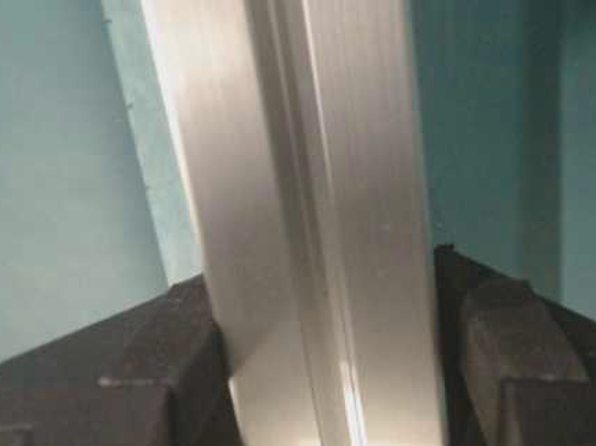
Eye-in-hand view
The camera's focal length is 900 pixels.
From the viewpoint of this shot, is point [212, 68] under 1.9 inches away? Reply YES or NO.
NO
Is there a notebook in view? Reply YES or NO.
NO
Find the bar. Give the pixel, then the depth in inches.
[297, 218], 4.5 inches
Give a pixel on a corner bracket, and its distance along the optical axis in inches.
not in the image
